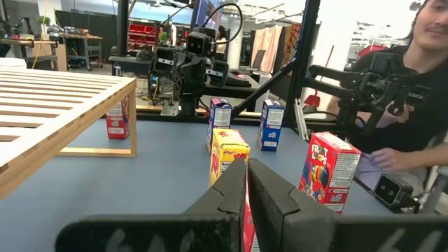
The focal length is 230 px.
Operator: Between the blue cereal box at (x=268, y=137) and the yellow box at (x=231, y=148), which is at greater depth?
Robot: The blue cereal box, it's more distant.
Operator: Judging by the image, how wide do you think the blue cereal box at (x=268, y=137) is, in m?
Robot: Something like 0.054 metres.
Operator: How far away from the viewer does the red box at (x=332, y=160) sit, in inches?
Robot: It's roughly 13.5 inches from the lens.
